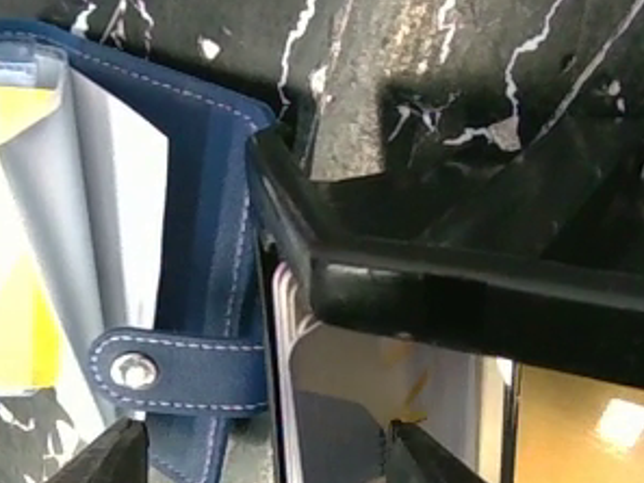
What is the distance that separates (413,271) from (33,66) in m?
0.125

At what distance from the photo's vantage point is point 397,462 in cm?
13.1

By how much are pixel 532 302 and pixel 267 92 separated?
0.104 metres

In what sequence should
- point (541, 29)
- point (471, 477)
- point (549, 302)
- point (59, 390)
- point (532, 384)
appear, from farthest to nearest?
point (59, 390)
point (532, 384)
point (541, 29)
point (471, 477)
point (549, 302)

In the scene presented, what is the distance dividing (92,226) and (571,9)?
4.29 inches

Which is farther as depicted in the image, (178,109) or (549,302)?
(178,109)

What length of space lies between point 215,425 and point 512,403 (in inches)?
3.09

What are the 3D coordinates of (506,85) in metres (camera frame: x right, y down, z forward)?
(0.033, -0.028, 0.159)

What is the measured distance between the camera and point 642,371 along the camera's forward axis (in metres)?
0.089

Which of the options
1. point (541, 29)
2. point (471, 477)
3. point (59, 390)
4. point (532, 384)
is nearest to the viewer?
point (471, 477)

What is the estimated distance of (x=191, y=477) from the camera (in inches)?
8.71

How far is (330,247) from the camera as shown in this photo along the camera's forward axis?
0.102 metres

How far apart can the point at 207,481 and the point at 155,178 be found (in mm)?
87

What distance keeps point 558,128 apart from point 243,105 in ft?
0.211

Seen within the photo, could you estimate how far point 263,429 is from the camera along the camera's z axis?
8.50 inches

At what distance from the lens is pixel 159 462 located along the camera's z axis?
222 millimetres

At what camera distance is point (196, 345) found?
18.2 centimetres

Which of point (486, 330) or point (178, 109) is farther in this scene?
point (178, 109)

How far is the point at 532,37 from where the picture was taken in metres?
0.154

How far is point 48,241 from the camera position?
0.189 metres

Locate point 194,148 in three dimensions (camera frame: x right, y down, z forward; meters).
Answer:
(-0.028, -0.020, 0.189)

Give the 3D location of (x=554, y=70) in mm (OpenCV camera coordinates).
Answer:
(40, -30, 154)
